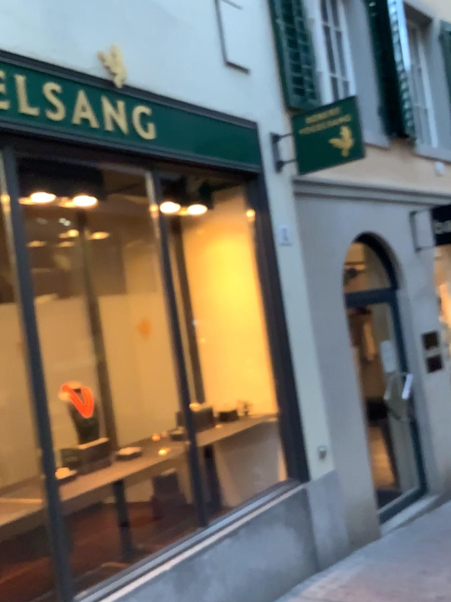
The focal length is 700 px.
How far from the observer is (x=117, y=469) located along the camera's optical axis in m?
3.91

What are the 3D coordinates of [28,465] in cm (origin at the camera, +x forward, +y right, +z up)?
(410, -114, -96)

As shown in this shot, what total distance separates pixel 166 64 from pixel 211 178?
32.2 inches

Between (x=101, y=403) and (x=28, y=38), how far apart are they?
2040 millimetres

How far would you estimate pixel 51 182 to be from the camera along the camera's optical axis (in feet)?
12.0

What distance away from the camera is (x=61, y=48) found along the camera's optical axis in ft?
12.0

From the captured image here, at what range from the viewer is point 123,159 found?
4005 mm

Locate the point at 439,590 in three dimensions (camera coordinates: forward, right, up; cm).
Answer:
(453, 139, -187)

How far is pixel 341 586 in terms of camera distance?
4.79 metres

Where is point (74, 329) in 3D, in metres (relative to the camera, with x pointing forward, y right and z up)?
(4.35, -0.93, -0.17)

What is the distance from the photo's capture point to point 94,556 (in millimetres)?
4322

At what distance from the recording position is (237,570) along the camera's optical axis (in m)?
4.26

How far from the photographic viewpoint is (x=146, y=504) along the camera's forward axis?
467 cm

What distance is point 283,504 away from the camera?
482 centimetres
